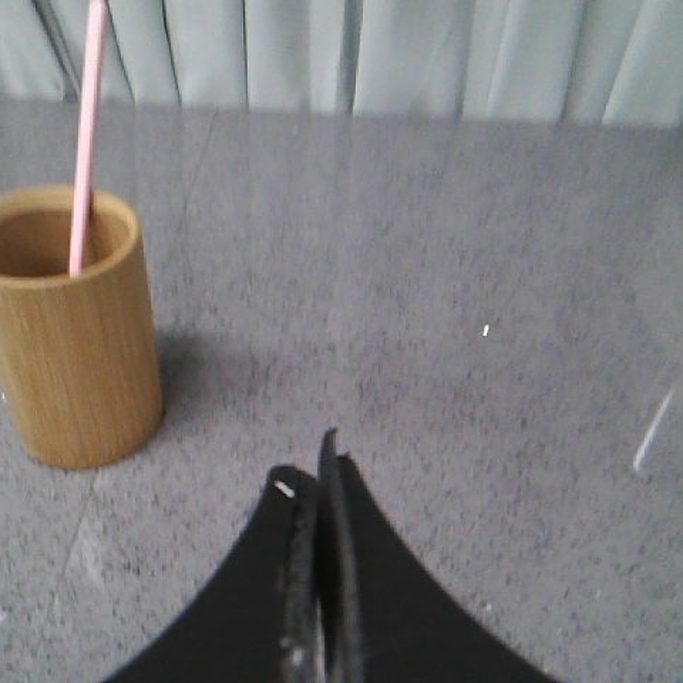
Query: If you had to nudge the yellow-brown bamboo cylinder at [70, 340] into the gripper's reach, which direction, right or left, in the camera frame would you nudge it?
Result: right
Query: When laying out callouts, which side of the yellow-brown bamboo cylinder at [70, 340], left or right, is nearer the gripper?
Result: right
